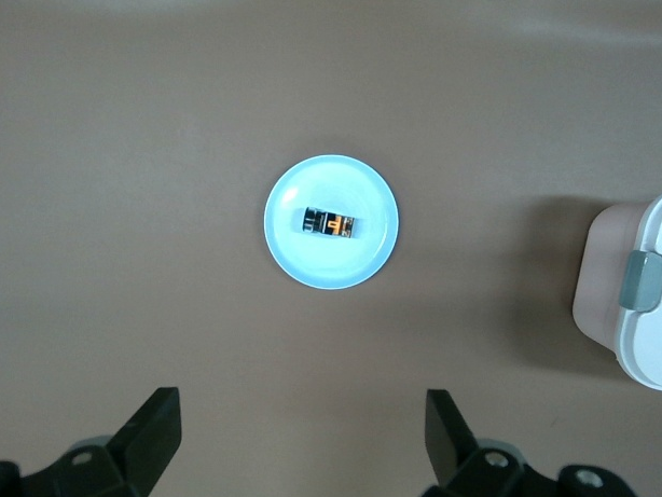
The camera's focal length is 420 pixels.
Depth to the orange switch at (331,222), please.
22.1 inches

Depth to the surface at (397,440), please.
24.7 inches

Depth to the surface at (83,191), please.
23.3 inches

Depth to the surface at (189,378), please.
24.3 inches

Depth to the surface at (180,479), please.
24.8 inches

Depth to the surface at (464,209), please.
23.6 inches

What's the camera's distance to the surface at (287,294)?
23.9 inches

how far is the surface at (83,191) from the orange switch at (331,222) in real life
14.1 inches

